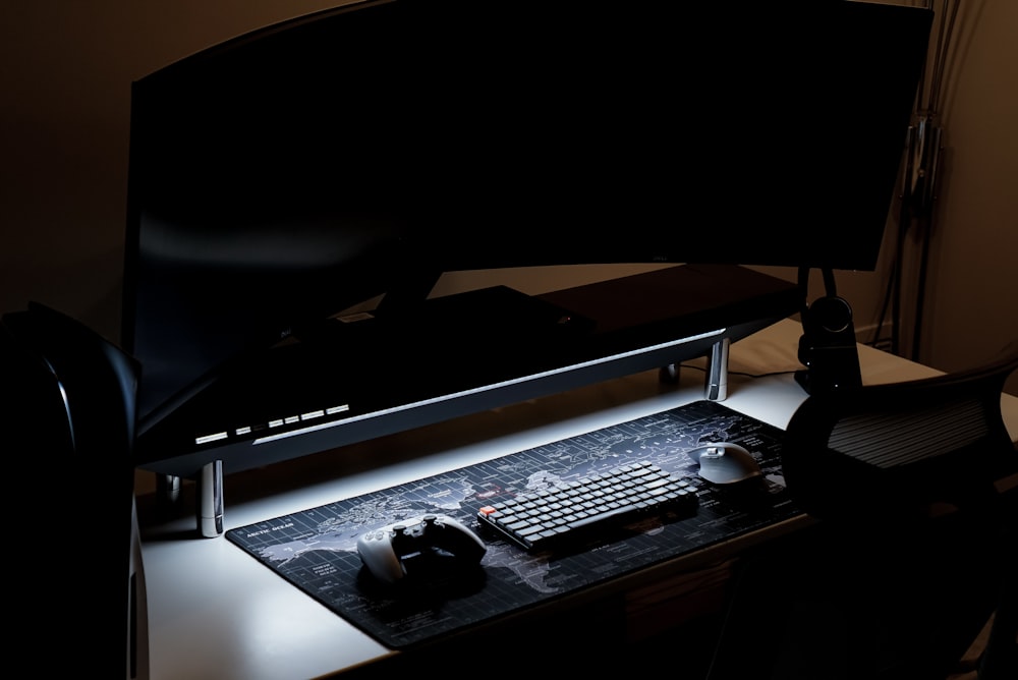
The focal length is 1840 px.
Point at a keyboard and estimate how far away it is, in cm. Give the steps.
Position in the image: (589, 507)
Opposite edges: (482, 525), (695, 485)
Apparent span = √((695 − 482)² + (525 − 485)²) = 217 px
Actual span ≈ 29.0 cm
Depth = focal length × actual span ÷ apparent span = 1840 × 29.0 ÷ 217 = 245.9 cm
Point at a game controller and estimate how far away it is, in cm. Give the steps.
Position in the image: (417, 546)
Opposite edges: (360, 554), (479, 537)
Apparent span = √((479 − 360)² + (554 − 537)²) = 120 px
Actual span ≈ 15.0 cm
Depth = focal length × actual span ÷ apparent span = 1840 × 15.0 ÷ 120 = 230.0 cm
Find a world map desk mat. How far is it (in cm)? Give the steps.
Position in the image: (504, 563)
Opposite edges: (280, 575), (777, 465)
Apparent span = √((777 − 280)² + (575 − 465)²) = 509 px
Actual span ≈ 66.9 cm
Depth = focal length × actual span ÷ apparent span = 1840 × 66.9 ÷ 509 = 241.8 cm
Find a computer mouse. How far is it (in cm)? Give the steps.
Position in the image: (725, 462)
Opposite edges: (689, 454), (761, 472)
Apparent span = √((761 − 689)² + (472 − 454)²) = 74 px
Actual span ≈ 10.3 cm
Depth = focal length × actual span ÷ apparent span = 1840 × 10.3 ÷ 74 = 256.1 cm
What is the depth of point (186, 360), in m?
2.21
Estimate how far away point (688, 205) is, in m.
2.71
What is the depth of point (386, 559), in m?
2.25
